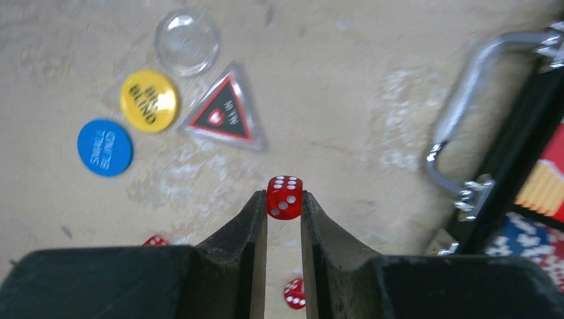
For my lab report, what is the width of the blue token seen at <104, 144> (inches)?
Looks like 2.0 inches.
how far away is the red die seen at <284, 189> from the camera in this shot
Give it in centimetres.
The red die seen at <284, 189> sits about 13.7 centimetres away.
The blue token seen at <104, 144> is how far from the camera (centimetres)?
The depth is 24.5 centimetres.
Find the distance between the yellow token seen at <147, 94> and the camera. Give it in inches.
I'd estimate 9.2 inches.
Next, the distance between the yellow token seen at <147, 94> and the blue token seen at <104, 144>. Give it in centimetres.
Approximately 6.0 centimetres.
